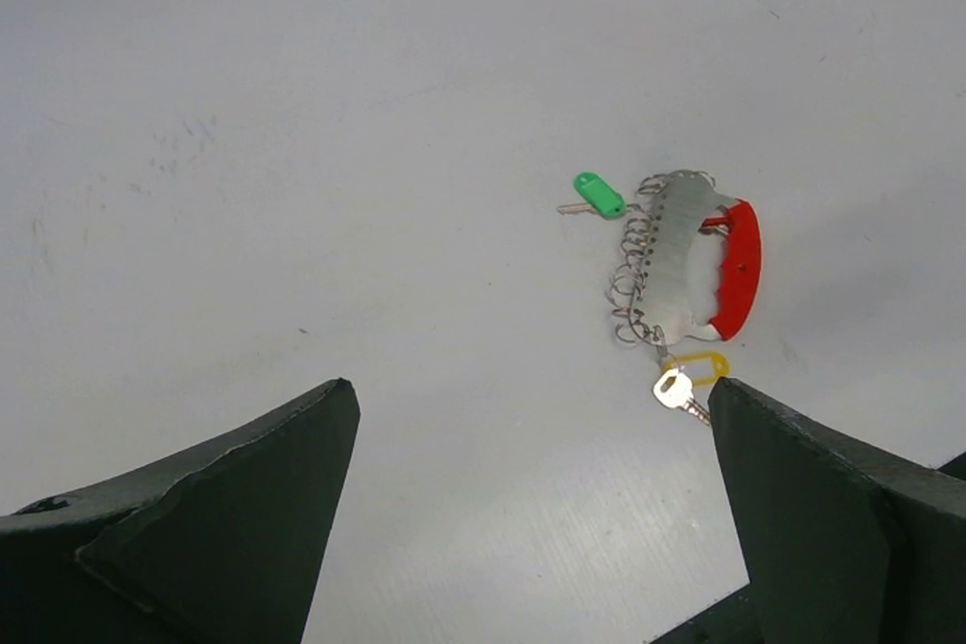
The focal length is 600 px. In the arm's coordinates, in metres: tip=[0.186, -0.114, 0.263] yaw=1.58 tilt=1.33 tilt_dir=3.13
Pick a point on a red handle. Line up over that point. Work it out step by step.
Red handle: at (741, 266)
Going straight down, the gripper lands at: (510, 519)
Gap right in the picture ≈ 0.164 m
Gap up in the picture ≈ 0.177 m
Picture right, in the arm's axes = (cos(yaw), sin(yaw)) = (cos(1.58), sin(1.58)) = (-0.009, 1.000)
Picture up, in the arm's axes = (-sin(yaw), cos(yaw)) = (-1.000, -0.009)
Move = gap right · picture right + gap up · picture up = 0.164 · (-0.009, 1.000) + 0.177 · (-1.000, -0.009) = (-0.178, 0.162) m
Goal = tip + move = (0.186, -0.114) + (-0.178, 0.162) = (0.008, 0.048) m
Length of the move = √((-0.178)² + 0.162²) = 0.241 m
Lined up before the move (within 0.02 m)? 0.241 ≥ 0.02, so no
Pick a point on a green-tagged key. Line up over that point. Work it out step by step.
Green-tagged key: at (606, 204)
Going straight down, the gripper lands at: (510, 519)
Gap right in the picture ≈ 0.066 m
Gap up in the picture ≈ 0.225 m
Picture right, in the arm's axes = (cos(yaw), sin(yaw)) = (cos(1.58), sin(1.58)) = (-0.009, 1.000)
Picture up, in the arm's axes = (-sin(yaw), cos(yaw)) = (-1.000, -0.009)
Move = gap right · picture right + gap up · picture up = 0.066 · (-0.009, 1.000) + 0.225 · (-1.000, -0.009) = (-0.226, 0.064) m
Goal = tip + move = (0.186, -0.114) + (-0.226, 0.064) = (-0.040, -0.050) m
Length of the move = √((-0.226)² + 0.064²) = 0.235 m
Lined up before the move (within 0.02 m)? 0.235 ≥ 0.02, so no
